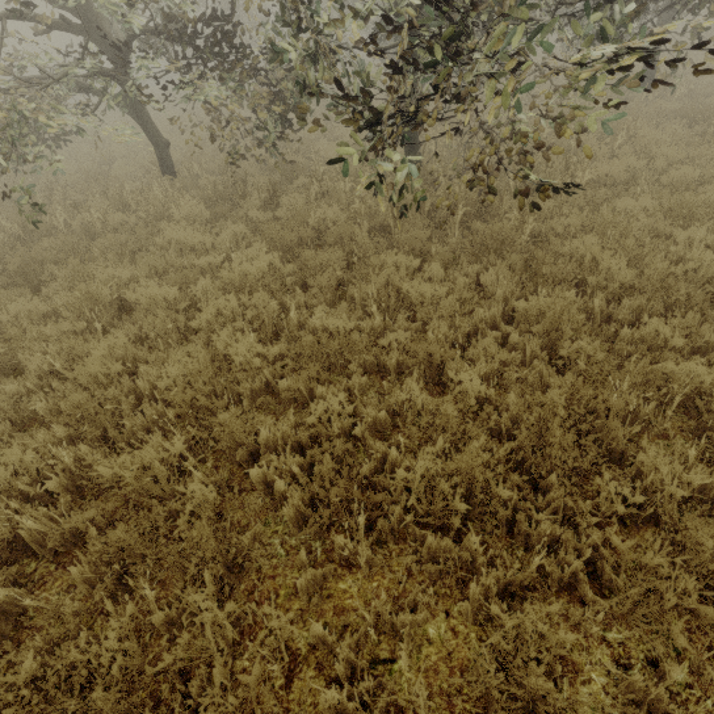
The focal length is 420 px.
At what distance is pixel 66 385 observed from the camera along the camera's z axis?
191 inches

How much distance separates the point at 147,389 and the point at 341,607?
3.15 m

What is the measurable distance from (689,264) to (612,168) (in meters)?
3.77

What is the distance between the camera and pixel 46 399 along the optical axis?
16.4 ft

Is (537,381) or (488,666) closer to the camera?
(488,666)

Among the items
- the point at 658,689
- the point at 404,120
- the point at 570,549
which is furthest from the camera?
the point at 404,120

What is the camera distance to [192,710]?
2330 millimetres

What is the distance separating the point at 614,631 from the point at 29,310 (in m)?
8.26

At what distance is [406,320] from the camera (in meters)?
5.41

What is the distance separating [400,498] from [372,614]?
2.95 ft

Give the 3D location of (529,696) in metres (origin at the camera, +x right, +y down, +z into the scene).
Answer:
(0.94, 1.84, 2.15)

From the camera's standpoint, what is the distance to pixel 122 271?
707 cm

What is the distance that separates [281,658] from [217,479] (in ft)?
4.89

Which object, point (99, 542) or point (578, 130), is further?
point (578, 130)

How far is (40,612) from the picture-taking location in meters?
3.10

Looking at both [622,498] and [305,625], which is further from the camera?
[622,498]

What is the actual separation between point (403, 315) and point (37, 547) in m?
4.29

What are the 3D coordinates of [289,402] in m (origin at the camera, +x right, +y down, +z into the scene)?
(-0.72, 0.49, 4.51)

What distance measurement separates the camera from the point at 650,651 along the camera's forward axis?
2.42m

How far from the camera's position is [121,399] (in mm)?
4589

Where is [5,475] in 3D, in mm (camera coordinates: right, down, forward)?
(-3038, 1038, 3690)

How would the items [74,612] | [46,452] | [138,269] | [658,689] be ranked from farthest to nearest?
[138,269]
[46,452]
[74,612]
[658,689]
